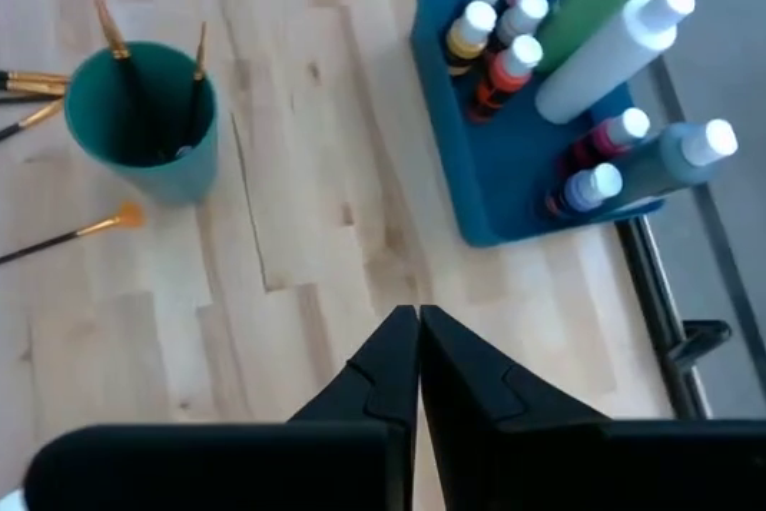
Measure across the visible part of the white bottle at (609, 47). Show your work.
True size: about 4.7 cm
Opposite edges: (596, 33), (634, 74)
Size in pixels = sqrt((634 - 596)^2 + (74 - 33)^2) = 56 px
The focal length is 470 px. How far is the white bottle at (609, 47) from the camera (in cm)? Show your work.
Distance = focal length * true size / size in pixels = 470 * 4.7 / 56 = 39.4 cm
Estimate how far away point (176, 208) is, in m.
0.391
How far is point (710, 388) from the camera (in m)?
1.439
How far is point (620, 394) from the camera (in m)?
0.448
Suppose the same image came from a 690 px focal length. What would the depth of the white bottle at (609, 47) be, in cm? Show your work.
Distance = focal length * true size / size in pixels = 690 * 4.7 / 56 = 57.9 cm
